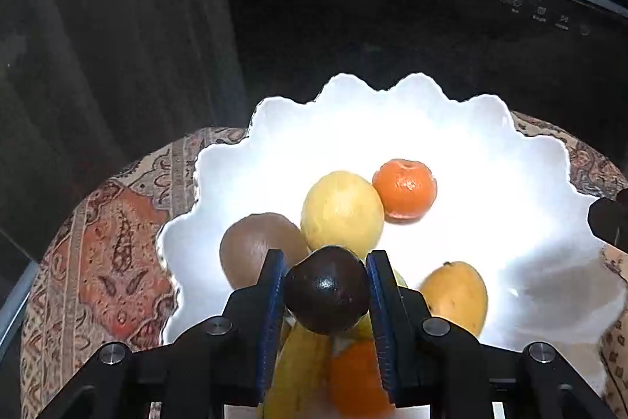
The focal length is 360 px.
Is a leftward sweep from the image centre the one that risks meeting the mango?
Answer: no
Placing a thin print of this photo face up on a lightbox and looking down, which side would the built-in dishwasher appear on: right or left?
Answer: right
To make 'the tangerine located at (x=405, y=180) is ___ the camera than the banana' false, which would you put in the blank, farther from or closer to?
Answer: closer to
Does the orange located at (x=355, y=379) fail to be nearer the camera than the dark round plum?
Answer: yes
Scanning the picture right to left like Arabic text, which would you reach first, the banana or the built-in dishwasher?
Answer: the built-in dishwasher
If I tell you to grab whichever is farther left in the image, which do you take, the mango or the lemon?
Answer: the lemon
